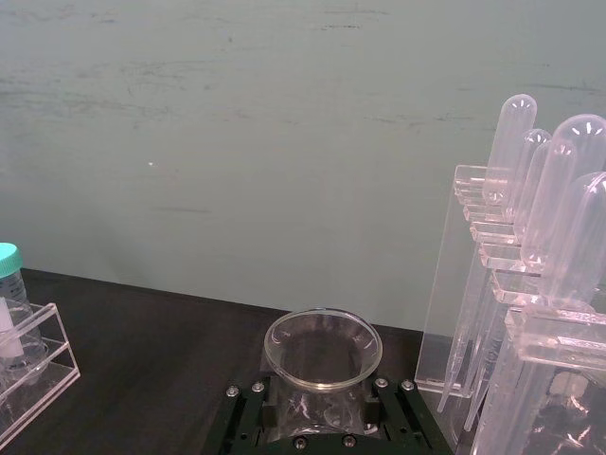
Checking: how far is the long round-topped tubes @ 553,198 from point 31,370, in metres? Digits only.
0.346
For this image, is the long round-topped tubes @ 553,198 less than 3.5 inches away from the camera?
No.
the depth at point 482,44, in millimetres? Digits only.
473
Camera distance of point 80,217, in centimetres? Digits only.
76.8
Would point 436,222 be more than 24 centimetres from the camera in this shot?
Yes.
